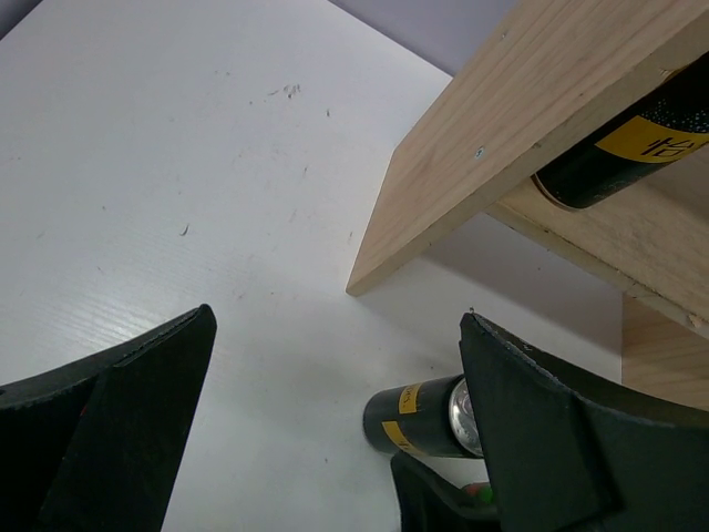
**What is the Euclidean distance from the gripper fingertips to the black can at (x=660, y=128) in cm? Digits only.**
18.5

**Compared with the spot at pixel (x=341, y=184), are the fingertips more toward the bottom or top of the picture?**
bottom

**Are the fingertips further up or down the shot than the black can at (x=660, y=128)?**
down

